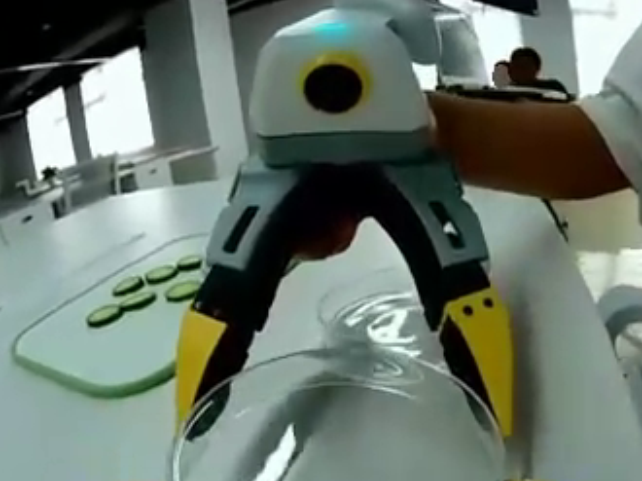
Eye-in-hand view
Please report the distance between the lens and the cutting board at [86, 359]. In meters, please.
0.24

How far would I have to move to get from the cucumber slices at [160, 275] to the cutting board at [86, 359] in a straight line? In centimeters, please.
13

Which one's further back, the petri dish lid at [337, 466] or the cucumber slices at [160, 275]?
cucumber slices

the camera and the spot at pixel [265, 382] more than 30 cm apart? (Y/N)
N

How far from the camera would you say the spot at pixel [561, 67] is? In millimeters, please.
3868

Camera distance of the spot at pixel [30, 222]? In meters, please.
2.10

